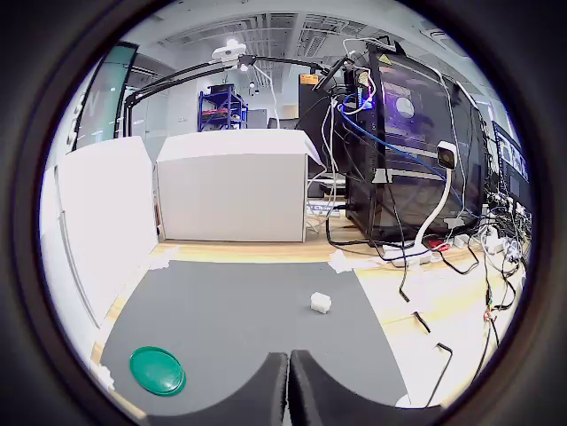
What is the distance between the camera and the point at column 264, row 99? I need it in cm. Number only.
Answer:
496.0
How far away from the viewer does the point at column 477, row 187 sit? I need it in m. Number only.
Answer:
0.498
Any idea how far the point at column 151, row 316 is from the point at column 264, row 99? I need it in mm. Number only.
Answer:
5460
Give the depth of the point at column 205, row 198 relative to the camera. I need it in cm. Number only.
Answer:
51.3
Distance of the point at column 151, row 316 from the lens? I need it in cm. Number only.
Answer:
28.8
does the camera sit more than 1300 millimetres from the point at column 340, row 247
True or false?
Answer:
False.
